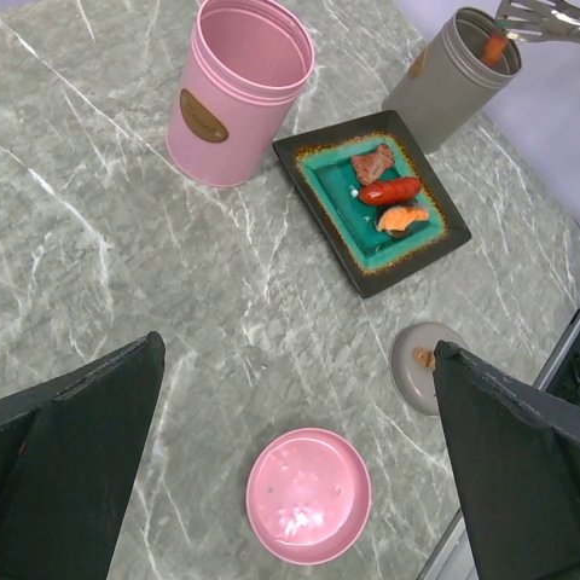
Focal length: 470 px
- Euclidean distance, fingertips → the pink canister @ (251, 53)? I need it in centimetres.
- Around 40.9 cm to the pink canister @ (251, 53).
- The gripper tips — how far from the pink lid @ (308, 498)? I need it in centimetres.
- approx 32.8 cm
